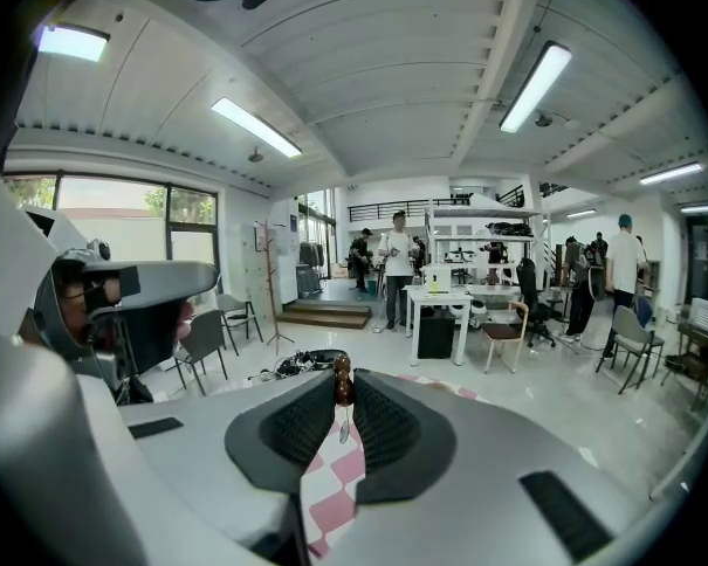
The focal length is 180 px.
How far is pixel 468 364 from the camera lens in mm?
1615

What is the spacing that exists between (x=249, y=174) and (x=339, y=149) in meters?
1.773

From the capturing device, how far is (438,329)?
173.0 centimetres

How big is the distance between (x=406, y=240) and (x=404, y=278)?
0.571 metres

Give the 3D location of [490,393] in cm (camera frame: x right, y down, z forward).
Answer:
(119.2, 95.9, 116.3)

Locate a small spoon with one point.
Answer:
(344, 429)

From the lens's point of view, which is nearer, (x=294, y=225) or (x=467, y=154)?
(x=467, y=154)

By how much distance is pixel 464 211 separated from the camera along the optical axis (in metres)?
2.299

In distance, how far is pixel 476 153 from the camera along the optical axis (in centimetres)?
221.5

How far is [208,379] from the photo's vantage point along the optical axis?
138.6 cm

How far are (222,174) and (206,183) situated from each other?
0.345 metres

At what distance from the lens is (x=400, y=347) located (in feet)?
6.941

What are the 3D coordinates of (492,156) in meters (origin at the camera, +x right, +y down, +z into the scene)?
(2.409, -2.170, 2.184)

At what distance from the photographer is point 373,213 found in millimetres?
5846

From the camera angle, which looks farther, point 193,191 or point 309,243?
point 309,243

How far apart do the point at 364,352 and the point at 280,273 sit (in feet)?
7.716

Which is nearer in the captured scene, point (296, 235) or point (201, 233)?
point (201, 233)

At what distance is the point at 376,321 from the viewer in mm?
3062
